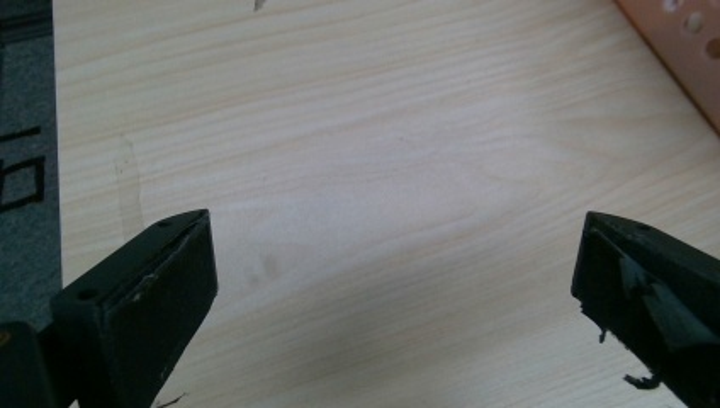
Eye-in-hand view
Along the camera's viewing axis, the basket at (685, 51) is 6.7 in out.
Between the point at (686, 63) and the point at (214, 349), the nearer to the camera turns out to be the point at (214, 349).
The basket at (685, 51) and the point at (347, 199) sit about 6.8 in from each other.
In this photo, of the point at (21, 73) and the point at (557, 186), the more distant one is the point at (21, 73).
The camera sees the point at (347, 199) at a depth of 6.4 in.
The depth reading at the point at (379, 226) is 6.2 in.
